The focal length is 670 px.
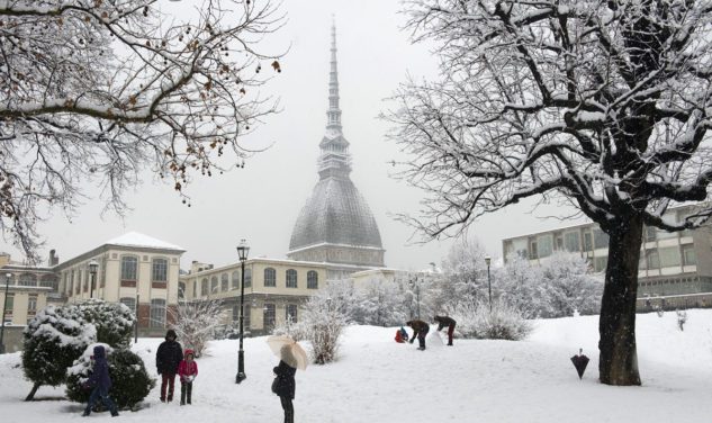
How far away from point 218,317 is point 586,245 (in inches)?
2430

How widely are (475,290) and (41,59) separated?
177 feet

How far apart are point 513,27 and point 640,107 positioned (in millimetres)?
3151

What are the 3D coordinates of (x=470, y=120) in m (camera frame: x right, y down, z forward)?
(2.51, -1.98, 14.58)

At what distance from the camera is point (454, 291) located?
6159 centimetres

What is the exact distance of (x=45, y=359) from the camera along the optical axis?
578 inches

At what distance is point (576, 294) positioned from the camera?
60.8m

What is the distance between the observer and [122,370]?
43.1 feet

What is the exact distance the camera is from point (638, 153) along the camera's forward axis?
43.0ft

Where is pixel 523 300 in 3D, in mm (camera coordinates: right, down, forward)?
(14789, 7891, 58906)

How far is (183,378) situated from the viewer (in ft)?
45.8

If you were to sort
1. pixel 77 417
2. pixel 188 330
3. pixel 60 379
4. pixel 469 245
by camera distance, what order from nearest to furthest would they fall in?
pixel 77 417 → pixel 60 379 → pixel 188 330 → pixel 469 245

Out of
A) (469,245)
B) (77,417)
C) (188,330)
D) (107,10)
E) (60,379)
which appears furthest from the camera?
(469,245)

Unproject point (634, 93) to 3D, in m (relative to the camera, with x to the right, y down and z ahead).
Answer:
(5.37, -2.26, 12.86)

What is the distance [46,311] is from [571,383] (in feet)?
39.3

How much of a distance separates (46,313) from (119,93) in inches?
317

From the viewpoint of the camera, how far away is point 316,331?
2106 cm

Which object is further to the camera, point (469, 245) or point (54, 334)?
point (469, 245)

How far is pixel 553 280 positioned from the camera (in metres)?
61.5

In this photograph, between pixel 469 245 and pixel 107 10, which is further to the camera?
pixel 469 245

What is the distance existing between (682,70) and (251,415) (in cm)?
1062

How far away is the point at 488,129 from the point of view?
603 inches

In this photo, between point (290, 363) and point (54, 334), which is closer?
point (290, 363)
